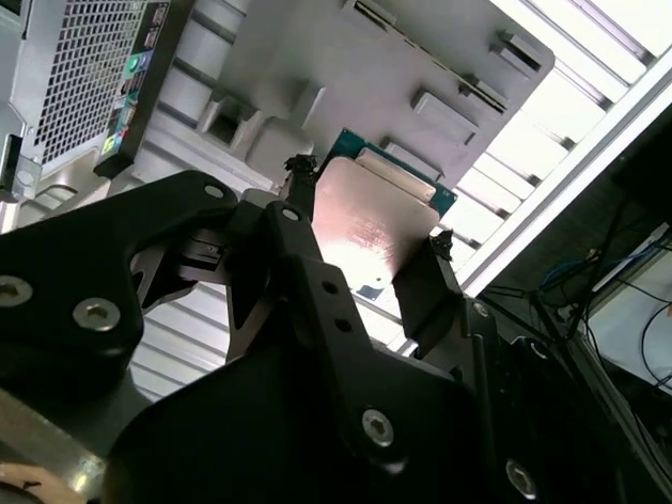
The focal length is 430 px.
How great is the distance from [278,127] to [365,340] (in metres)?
0.167

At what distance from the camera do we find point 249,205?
114mm

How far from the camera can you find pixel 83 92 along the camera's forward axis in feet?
0.828

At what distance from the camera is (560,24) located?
31.4 cm

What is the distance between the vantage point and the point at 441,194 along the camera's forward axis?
0.483 ft

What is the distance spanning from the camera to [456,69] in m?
0.327

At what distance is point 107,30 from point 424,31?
21.5 centimetres

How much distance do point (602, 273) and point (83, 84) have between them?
4.193 feet

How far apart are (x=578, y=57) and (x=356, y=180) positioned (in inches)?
11.47

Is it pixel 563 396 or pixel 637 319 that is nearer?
pixel 563 396

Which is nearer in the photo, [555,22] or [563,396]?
[563,396]

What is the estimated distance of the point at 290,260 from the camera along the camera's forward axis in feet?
0.296

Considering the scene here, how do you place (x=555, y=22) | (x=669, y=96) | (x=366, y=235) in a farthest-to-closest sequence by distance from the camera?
(x=669, y=96) → (x=555, y=22) → (x=366, y=235)

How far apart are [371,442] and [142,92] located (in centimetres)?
35.3

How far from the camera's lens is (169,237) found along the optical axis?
8.9cm

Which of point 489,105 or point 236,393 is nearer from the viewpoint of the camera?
point 236,393

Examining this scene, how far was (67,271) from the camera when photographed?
0.067 metres

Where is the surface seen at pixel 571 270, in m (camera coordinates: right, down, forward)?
(0.730, 0.058, 1.314)

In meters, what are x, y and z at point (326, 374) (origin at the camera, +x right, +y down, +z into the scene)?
(-0.002, 0.019, 0.067)

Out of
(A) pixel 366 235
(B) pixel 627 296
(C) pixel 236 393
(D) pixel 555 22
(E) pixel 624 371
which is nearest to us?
(C) pixel 236 393

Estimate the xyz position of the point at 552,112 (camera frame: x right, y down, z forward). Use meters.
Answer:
(0.179, -0.115, 0.348)

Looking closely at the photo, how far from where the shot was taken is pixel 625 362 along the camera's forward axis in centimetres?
143.6

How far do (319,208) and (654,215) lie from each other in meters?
1.416
